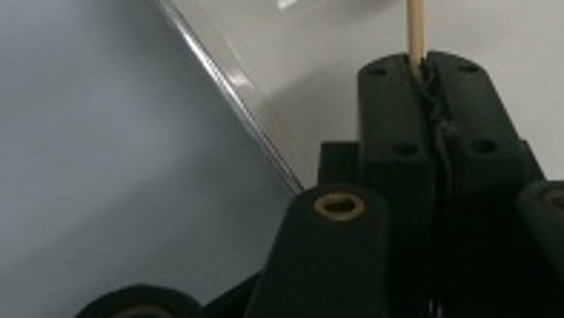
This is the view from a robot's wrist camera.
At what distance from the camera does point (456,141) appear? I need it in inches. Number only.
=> 3.1
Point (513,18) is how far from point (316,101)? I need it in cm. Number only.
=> 5.0
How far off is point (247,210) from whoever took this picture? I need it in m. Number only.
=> 0.124
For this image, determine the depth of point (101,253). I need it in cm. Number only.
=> 12.1
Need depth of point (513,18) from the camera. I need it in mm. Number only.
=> 133
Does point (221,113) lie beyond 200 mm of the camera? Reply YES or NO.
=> NO
